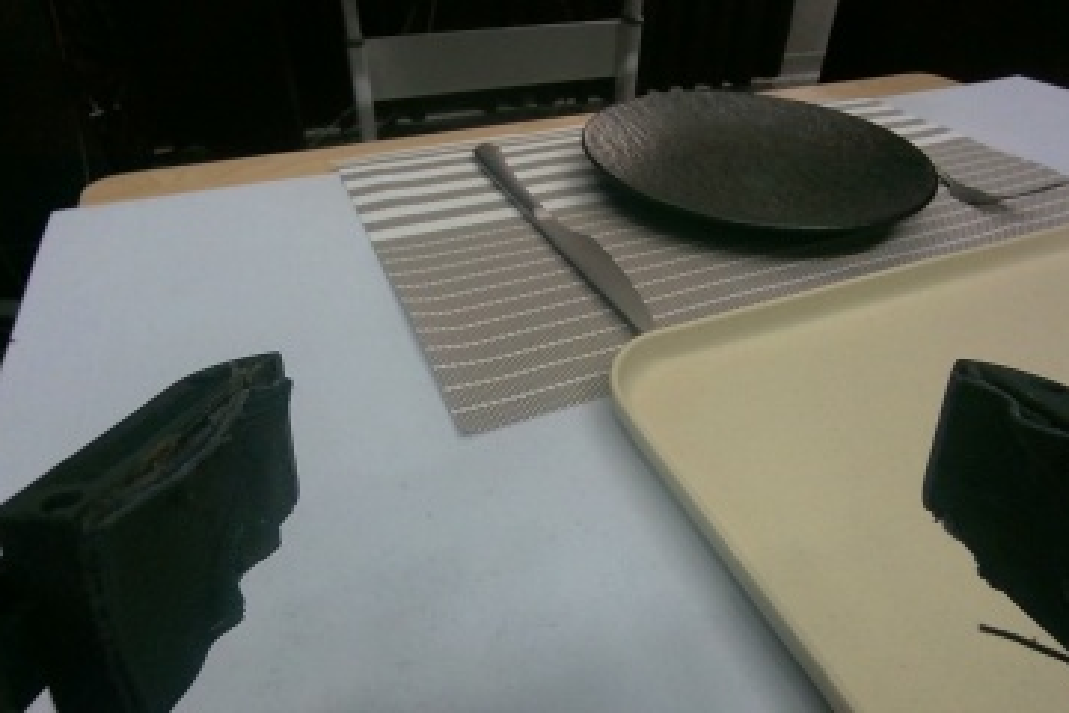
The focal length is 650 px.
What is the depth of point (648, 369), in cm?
25.4
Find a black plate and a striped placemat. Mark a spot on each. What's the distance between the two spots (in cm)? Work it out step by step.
Black plate: pixel (755, 161), depth ≈ 40.8 cm
Striped placemat: pixel (521, 334), depth ≈ 27.6 cm
Difference in the image plane ≈ 18.4 cm
Depth difference = 40.8 - 27.6 = 13.2 cm
Total distance = sqrt(difference in the image plane^2 + depth difference^2) = sqrt(18.4^2 + 13.2^2) = 22.6 cm
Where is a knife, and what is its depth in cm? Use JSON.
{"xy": [583, 251], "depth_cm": 32.7}
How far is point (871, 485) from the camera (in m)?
0.214
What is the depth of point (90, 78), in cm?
149.4
